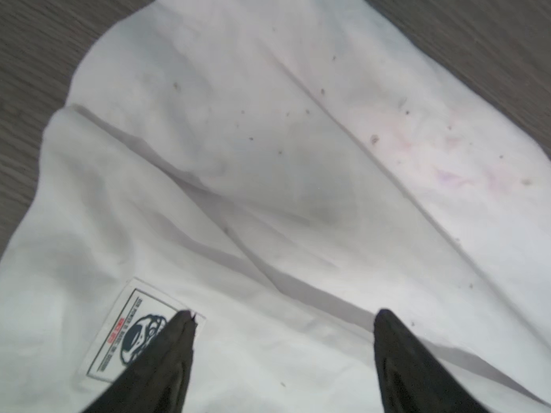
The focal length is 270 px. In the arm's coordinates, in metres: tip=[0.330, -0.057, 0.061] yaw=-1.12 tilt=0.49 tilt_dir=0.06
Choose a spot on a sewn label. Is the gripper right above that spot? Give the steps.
Sewn label: at (122, 330)
Going straight down, the gripper lands at: (257, 278)
Error right in the picture ≈ -0.066 m
Error up in the picture ≈ -0.019 m
Picture right, in the arm's axes = (cos(yaw), sin(yaw)) = (cos(-1.12), sin(-1.12)) = (0.436, -0.900)
Picture up, in the arm's axes = (-sin(yaw), cos(yaw)) = (0.900, 0.436)
Move = error right × picture right + error up × picture up = -0.066 × (0.436, -0.900) + (-0.019) × (0.900, 0.436) = (-0.046, 0.051) m
Goal = tip + move = (0.330, -0.057) + (-0.046, 0.051) = (0.284, -0.006) m
Length of the move = √((-0.046)² + 0.051²) = 0.069 m
Lined up (within 0.02 m)? 0.069 ≥ 0.02, so no
